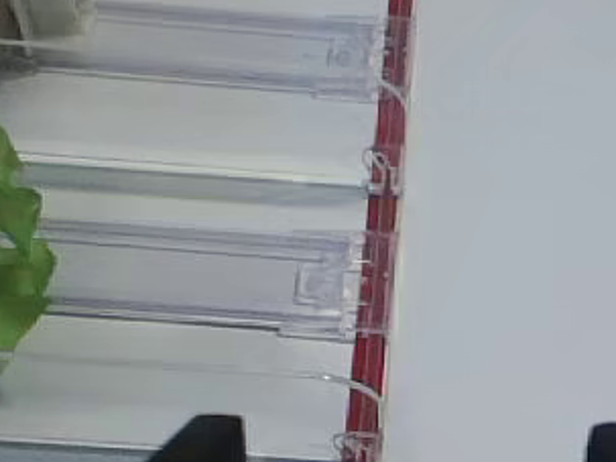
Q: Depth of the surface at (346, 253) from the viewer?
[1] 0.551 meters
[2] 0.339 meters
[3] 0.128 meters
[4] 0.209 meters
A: 2
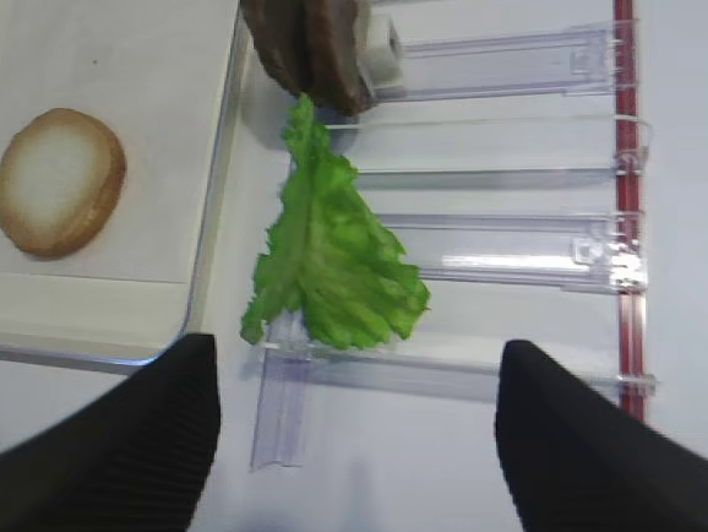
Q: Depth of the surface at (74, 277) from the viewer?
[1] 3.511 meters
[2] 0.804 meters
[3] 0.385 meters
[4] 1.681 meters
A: 3
